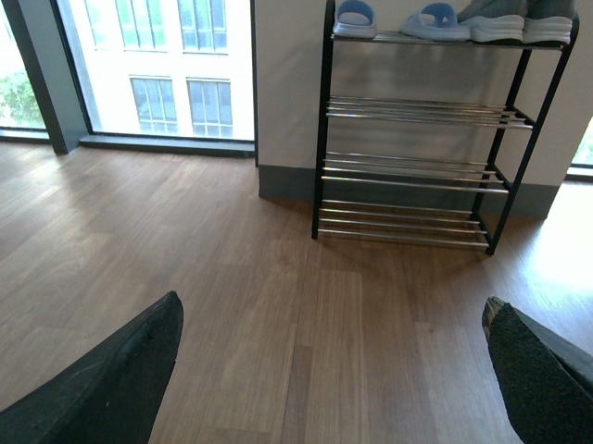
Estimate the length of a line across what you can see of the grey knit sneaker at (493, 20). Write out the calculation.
Physical size ≈ 12.8 cm
Endpoints: (459, 20), (523, 20)
Size in pixels = 523 − 459 = 64 px
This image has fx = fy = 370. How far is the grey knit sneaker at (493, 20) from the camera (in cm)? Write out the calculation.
Depth = focal length × physical size ÷ size in pixels = 370 × 12.8 ÷ 64 = 74.0 cm
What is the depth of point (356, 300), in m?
0.833
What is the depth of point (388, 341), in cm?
73.5
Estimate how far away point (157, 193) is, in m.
1.255
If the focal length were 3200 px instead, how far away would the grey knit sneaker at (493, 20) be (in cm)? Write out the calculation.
Depth = focal length × physical size ÷ size in pixels = 3200 × 12.8 ÷ 64 = 640.0 cm
